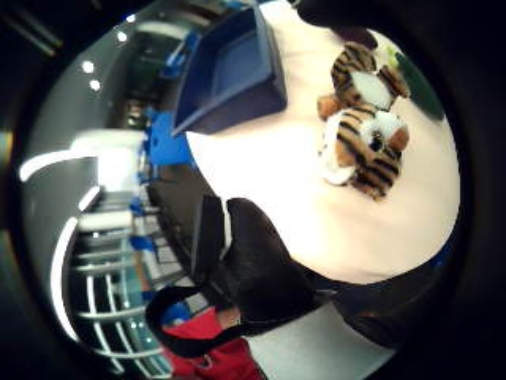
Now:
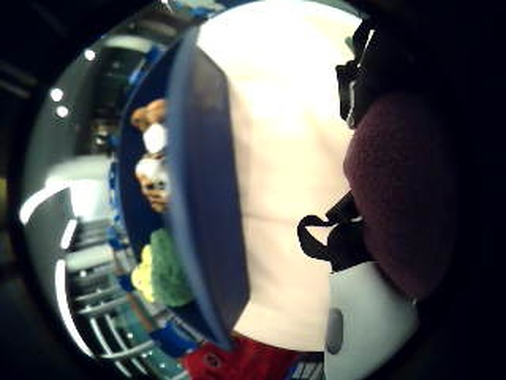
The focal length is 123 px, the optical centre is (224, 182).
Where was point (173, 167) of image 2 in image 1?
moved
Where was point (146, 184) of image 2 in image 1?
moved
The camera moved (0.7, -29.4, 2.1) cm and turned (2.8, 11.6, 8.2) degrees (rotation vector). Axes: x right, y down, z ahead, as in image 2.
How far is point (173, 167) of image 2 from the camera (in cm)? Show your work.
Match in image 1: it moved, so can't triangulate
Depth by eye ≈ 7.5 cm
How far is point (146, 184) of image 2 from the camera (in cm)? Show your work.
Match in image 1: it moved, so can't triangulate
Depth by eye ≈ 14.4 cm
